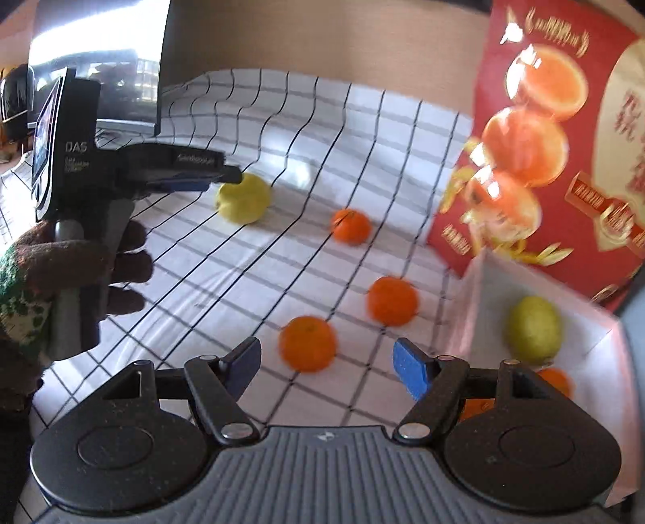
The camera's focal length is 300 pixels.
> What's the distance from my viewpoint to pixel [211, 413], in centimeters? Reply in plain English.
6.1 cm.
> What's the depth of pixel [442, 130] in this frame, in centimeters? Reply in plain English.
Estimated at 31.5 cm.
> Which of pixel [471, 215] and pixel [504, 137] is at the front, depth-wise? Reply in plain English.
Pixel [504, 137], by the look of it.
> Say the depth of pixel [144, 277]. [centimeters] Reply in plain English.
Approximately 20.1 cm.
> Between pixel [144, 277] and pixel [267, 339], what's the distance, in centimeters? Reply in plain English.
Roughly 11.1 cm in a straight line.
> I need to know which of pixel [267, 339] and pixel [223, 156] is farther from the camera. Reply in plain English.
That's pixel [267, 339].
